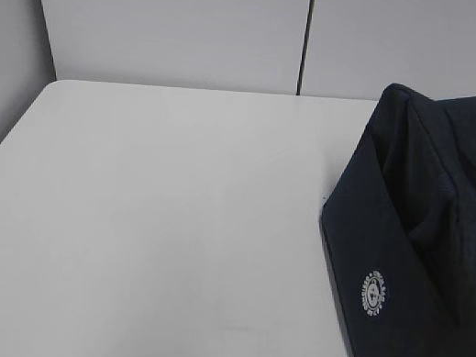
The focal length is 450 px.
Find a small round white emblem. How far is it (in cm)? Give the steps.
Pixel: (373, 295)
Endpoints: (373, 271), (373, 316)
Apparent size = 316 − 271 = 45 px
True size ≈ 3.3 cm
Distance from the camera = focal length × true size ÷ apparent size = 450 × 3.3 ÷ 45 = 33.0 cm
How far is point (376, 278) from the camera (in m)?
0.347
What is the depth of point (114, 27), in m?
0.596
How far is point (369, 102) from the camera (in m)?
0.637
